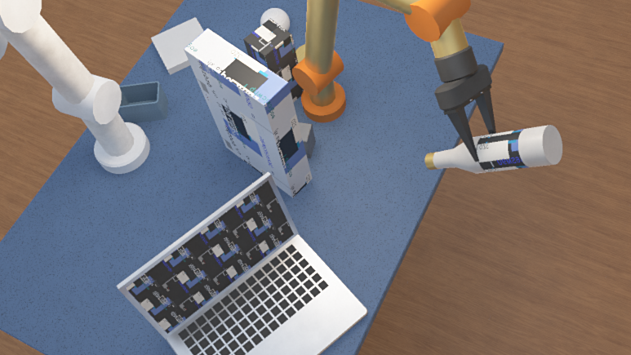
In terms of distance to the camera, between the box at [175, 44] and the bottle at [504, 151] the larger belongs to the box.
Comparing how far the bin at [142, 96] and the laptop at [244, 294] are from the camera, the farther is the bin.
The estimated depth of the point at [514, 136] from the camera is 1.1 m.
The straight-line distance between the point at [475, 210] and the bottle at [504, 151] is 0.9 m.
